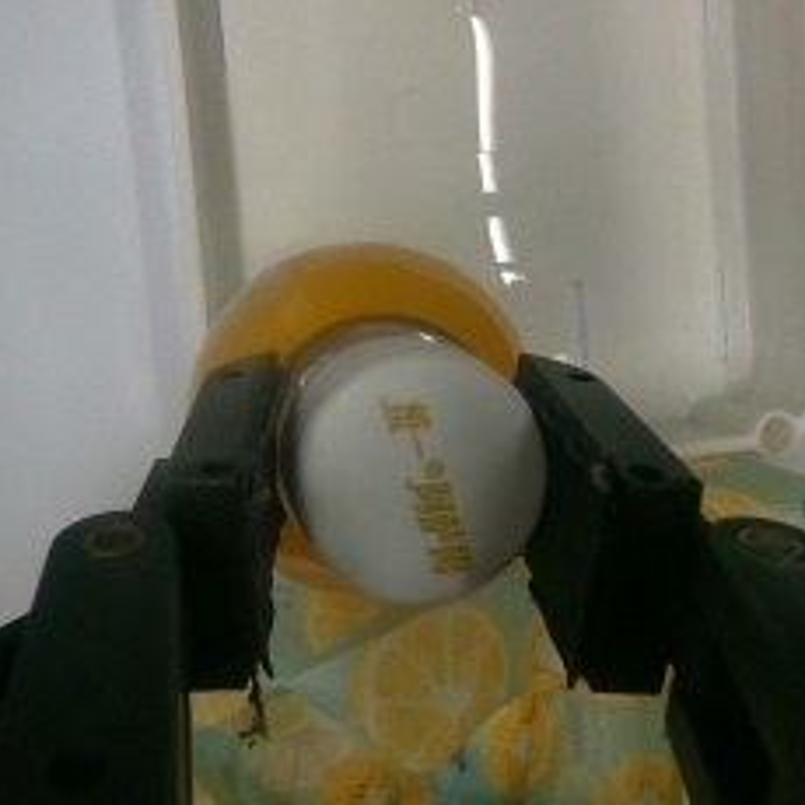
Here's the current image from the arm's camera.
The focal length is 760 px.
Q: Should a centred tool travel away from or towards the left side of the frame to grab the white tray at 614,82?
A: away from B: towards
A: A: away from
Q: To centre the white tray at 614,82 in the photo, should the white tray at 614,82 be slid left or right, as seen from the camera?
A: left B: right
A: A: left
